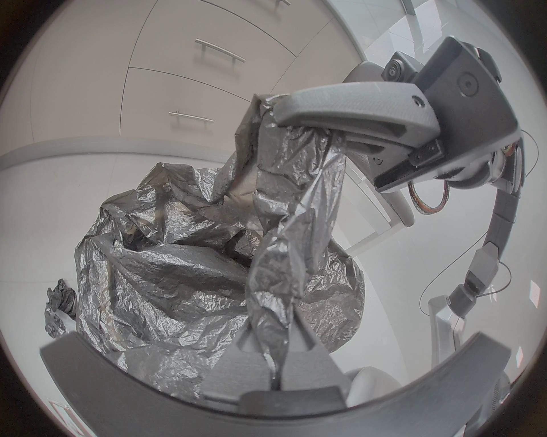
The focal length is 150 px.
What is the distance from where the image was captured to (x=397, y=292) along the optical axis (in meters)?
0.787

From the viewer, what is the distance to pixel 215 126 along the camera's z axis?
18.31 inches

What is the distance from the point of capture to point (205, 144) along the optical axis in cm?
51.0

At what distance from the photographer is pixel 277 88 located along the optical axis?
1.380 ft

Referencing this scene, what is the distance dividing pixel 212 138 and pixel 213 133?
0.019 m

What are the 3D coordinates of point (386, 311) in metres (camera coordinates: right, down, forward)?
(0.846, 0.702, 0.812)

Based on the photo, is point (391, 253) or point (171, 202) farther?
point (391, 253)

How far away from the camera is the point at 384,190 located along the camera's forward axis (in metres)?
0.093

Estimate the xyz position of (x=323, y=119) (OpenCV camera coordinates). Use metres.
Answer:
(0.018, -0.035, 0.045)

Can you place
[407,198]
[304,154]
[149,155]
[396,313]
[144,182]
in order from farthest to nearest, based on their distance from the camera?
[396,313] → [149,155] → [407,198] → [144,182] → [304,154]

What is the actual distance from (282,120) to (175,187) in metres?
0.156

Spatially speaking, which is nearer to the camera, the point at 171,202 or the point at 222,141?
the point at 171,202

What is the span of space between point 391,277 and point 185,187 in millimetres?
1245

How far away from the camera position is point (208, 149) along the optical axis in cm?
55.9

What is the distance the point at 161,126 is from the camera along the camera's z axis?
1.174ft

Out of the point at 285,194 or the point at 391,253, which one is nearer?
the point at 285,194

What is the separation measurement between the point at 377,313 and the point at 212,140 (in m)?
1.362

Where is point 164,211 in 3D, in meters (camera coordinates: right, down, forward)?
(-0.126, -0.008, 0.146)

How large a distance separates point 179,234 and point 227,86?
48.0cm

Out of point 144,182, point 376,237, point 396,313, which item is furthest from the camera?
point 396,313

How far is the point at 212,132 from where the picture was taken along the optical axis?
481 mm

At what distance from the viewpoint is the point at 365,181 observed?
0.938 feet

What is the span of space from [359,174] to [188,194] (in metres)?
0.319
